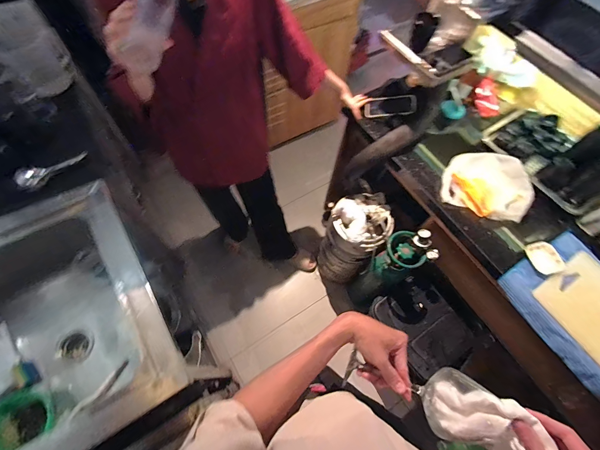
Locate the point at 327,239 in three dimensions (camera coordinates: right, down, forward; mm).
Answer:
(119, 63, 1279)

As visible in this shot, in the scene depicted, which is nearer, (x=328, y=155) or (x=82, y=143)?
(x=82, y=143)

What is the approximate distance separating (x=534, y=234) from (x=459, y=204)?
395mm

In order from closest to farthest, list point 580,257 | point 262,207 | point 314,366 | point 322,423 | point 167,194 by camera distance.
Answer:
point 322,423
point 314,366
point 580,257
point 262,207
point 167,194

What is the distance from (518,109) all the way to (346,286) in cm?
99.3

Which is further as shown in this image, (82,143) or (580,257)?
(82,143)

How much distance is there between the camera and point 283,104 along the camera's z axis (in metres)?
1.692

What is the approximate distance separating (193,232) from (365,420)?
1.655 meters

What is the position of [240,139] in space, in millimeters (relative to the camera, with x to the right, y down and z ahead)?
(-199, -289, 990)

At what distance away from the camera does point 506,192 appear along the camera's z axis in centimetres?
91.6

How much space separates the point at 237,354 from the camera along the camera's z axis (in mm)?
1428

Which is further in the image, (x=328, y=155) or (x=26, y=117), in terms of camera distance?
(x=328, y=155)

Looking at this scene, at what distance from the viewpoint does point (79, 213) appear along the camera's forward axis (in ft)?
2.640

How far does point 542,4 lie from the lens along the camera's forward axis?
2.950 ft

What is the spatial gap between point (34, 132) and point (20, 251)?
45.4 centimetres

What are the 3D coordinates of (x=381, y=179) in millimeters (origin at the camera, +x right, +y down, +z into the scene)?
(335, -187, 1213)

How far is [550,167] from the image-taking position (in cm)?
96.0

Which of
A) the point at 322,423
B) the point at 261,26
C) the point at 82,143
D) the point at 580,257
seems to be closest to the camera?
the point at 322,423

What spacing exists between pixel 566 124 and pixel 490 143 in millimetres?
306

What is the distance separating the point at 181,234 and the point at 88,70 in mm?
956

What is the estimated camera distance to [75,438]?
0.801 meters

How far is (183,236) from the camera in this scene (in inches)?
70.38

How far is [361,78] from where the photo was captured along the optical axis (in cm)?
210.0
